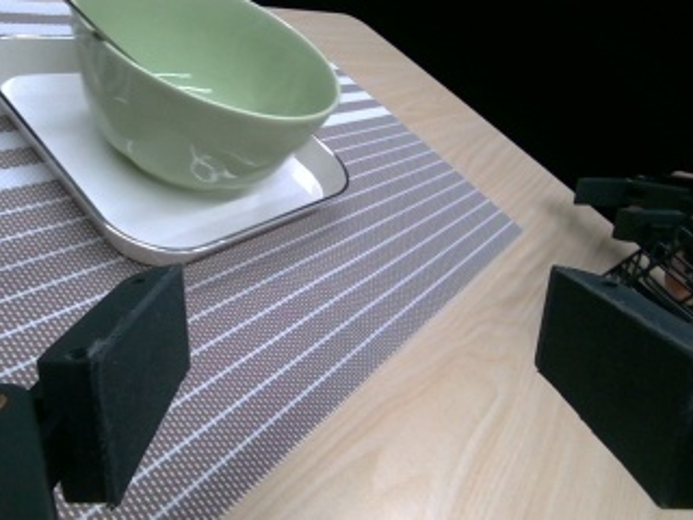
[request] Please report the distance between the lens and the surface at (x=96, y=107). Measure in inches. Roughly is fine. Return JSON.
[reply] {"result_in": 8}
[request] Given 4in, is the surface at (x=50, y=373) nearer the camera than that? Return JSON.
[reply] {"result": true}
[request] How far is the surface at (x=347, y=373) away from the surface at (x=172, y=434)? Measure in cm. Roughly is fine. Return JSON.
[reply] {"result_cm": 8}
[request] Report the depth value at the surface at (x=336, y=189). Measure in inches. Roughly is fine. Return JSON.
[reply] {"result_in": 11}
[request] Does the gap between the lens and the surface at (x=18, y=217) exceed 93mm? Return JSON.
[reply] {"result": true}
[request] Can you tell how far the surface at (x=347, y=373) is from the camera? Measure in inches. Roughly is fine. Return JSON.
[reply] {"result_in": 8}
